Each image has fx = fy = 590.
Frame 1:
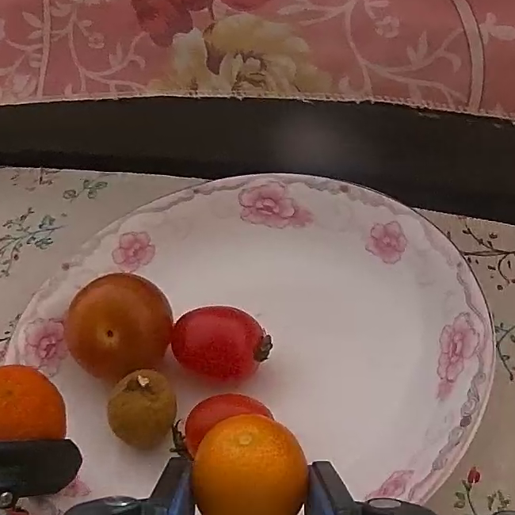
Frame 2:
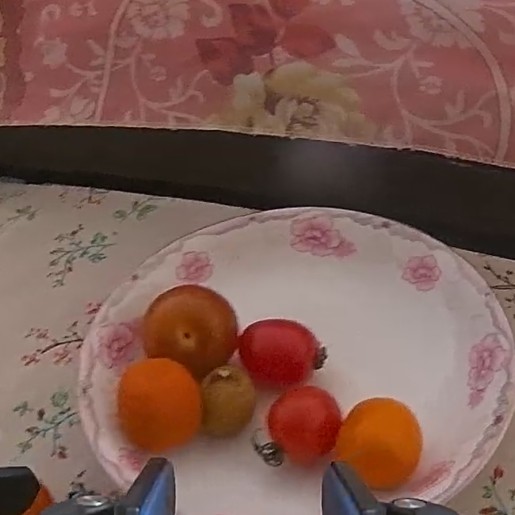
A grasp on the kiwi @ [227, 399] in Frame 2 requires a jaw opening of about 0.021 metres.
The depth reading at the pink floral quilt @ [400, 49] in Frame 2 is 0.268 metres.
